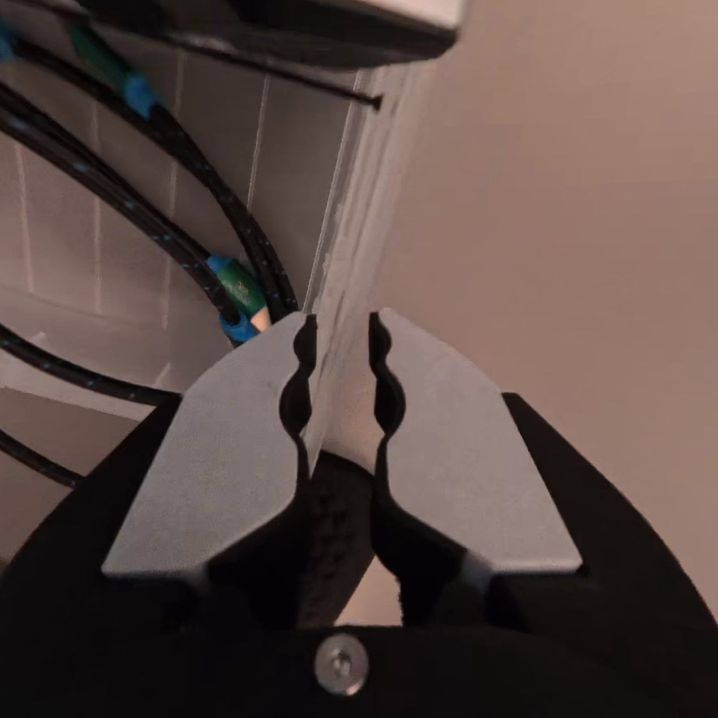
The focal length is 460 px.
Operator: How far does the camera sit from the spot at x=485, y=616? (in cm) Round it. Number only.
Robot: 7
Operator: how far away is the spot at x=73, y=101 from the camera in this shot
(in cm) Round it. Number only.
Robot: 18
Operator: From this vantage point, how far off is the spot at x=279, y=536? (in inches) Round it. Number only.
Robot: 3
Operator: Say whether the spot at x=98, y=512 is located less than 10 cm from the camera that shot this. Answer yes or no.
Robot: yes
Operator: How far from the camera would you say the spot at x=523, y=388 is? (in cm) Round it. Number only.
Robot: 24
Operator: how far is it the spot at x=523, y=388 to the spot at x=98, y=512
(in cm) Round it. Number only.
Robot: 21
